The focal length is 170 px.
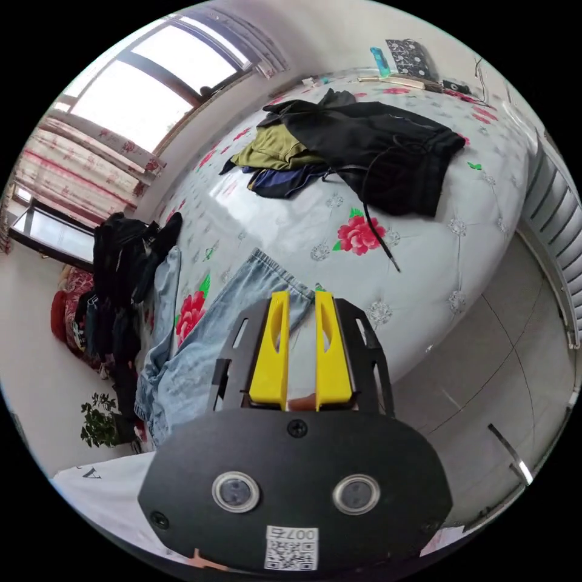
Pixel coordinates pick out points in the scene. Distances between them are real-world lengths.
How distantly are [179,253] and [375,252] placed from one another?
72.5 cm

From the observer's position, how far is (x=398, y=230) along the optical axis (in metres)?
0.23

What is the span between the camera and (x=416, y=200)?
0.20 metres

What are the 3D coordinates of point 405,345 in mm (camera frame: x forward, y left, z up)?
(193, -151, -66)

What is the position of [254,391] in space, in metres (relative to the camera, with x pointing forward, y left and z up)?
(0.061, 0.015, -0.038)

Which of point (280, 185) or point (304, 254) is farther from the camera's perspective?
point (280, 185)

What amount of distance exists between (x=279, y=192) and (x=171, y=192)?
5.291 feet

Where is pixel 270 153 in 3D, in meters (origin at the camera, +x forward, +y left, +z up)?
(0.423, 0.071, 0.450)

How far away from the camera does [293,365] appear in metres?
0.26

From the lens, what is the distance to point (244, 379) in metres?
0.06

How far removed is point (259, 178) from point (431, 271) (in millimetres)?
520

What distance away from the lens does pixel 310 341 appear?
260 mm

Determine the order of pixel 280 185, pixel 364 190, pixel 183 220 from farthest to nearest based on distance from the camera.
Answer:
pixel 183 220, pixel 280 185, pixel 364 190

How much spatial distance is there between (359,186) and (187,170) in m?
1.78

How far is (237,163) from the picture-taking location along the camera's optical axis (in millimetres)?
572

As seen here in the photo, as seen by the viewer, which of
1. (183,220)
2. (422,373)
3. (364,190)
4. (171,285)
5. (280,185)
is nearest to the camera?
(422,373)

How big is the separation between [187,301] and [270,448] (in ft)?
1.86

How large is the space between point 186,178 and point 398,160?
1.63m

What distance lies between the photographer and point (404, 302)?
20.7 centimetres

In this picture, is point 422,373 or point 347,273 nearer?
point 422,373

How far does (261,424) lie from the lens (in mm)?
45

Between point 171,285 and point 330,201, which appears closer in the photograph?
point 330,201

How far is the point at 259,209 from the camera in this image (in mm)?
419
